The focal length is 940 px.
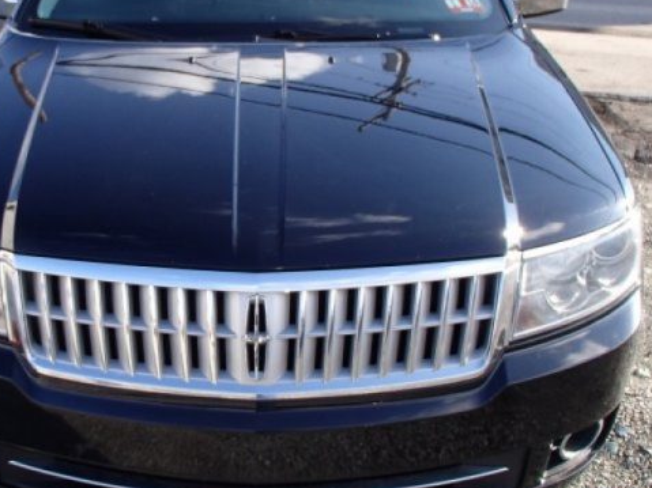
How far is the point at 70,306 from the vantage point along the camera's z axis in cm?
209

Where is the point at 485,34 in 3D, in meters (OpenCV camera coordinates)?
(0.55, -0.73, 3.29)

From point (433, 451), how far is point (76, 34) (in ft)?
6.22

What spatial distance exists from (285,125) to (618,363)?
1.03 metres

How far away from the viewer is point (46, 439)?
7.12 feet

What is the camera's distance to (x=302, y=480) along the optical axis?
2.19 meters

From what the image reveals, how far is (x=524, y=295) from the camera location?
2229 mm

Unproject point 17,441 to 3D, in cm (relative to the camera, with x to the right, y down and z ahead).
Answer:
(-73, 47, 219)

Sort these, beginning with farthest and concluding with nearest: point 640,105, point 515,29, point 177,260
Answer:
1. point 640,105
2. point 515,29
3. point 177,260

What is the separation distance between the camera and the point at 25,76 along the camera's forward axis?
9.23 ft

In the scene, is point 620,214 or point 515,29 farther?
point 515,29

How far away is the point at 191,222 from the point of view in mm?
2147

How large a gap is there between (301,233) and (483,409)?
0.58 metres

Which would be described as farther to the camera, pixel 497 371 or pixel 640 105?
pixel 640 105

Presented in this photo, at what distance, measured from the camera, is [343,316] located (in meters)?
2.10

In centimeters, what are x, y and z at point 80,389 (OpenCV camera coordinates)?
(-56, 33, 213)

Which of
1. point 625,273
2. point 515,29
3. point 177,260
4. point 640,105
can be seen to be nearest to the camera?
point 177,260

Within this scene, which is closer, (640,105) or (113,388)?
(113,388)

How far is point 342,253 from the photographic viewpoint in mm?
2117

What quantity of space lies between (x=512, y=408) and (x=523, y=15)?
2.26 m

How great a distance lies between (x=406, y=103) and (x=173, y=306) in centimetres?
99

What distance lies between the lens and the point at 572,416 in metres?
2.35

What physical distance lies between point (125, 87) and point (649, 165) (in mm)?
4117
